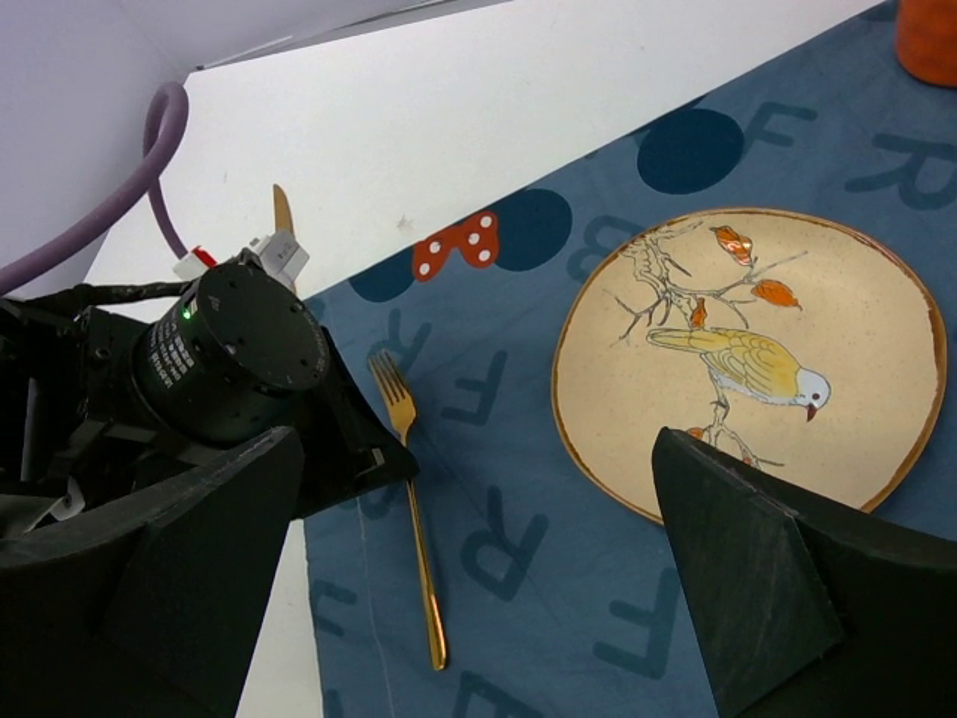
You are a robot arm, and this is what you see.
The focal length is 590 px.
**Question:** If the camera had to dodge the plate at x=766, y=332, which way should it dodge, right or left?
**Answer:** left

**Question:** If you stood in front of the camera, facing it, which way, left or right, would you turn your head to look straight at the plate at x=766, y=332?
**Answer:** left

